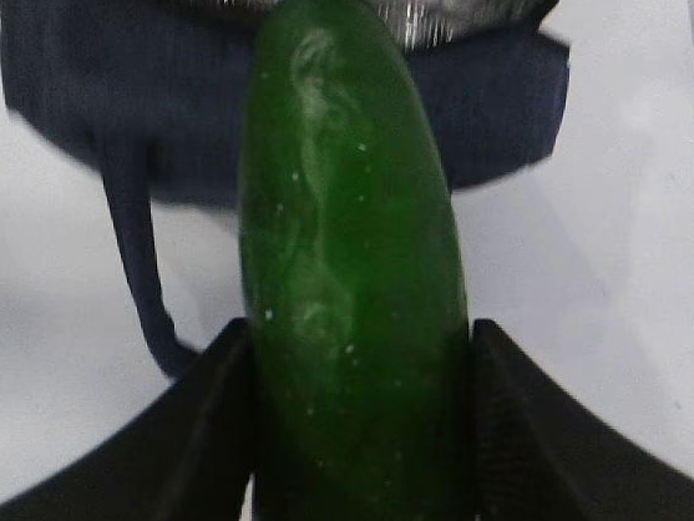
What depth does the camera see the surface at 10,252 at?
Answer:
366 millimeters
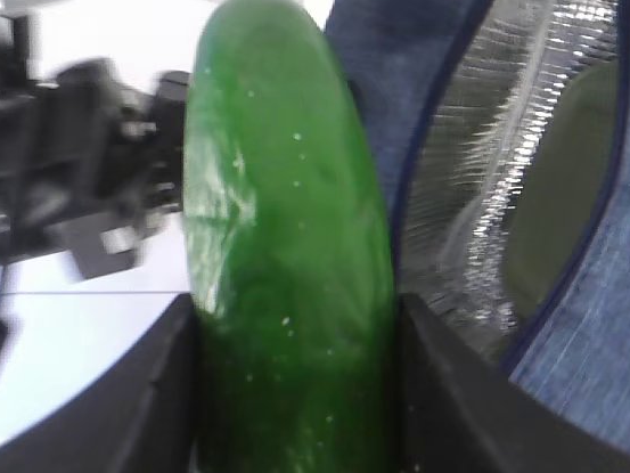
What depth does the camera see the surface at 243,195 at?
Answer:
101 millimeters
